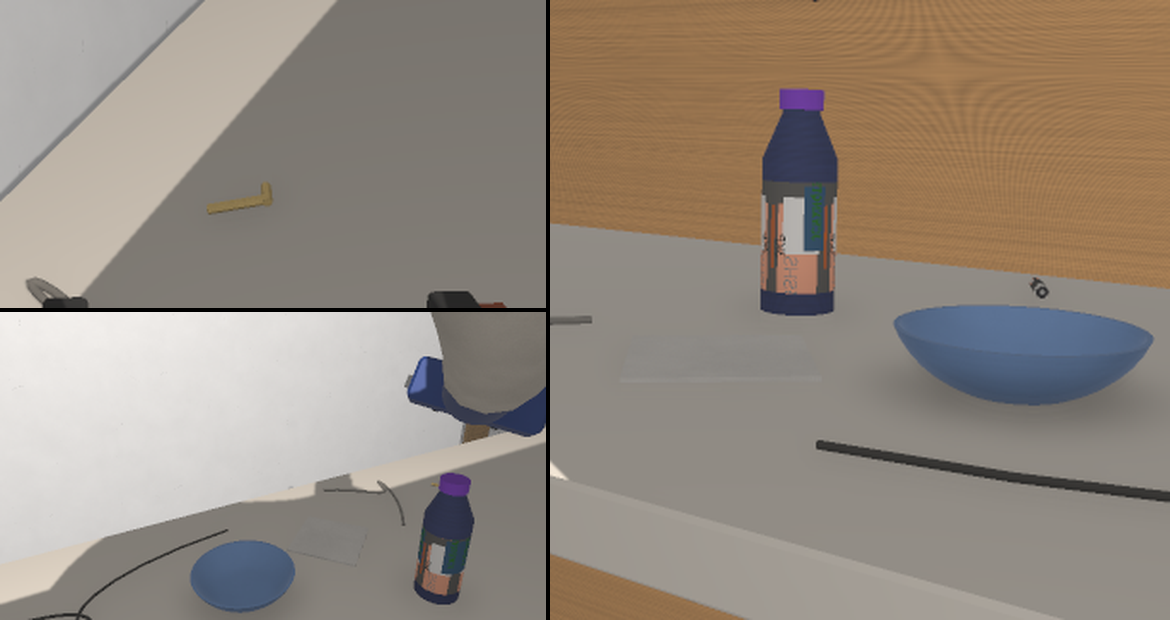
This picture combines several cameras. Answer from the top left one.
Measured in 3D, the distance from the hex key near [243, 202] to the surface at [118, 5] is 67.5 cm.
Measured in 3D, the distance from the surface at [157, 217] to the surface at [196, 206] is 2.1 cm.
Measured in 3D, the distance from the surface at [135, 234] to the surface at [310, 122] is 12.1 cm.
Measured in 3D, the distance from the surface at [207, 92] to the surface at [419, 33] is 13.4 cm.
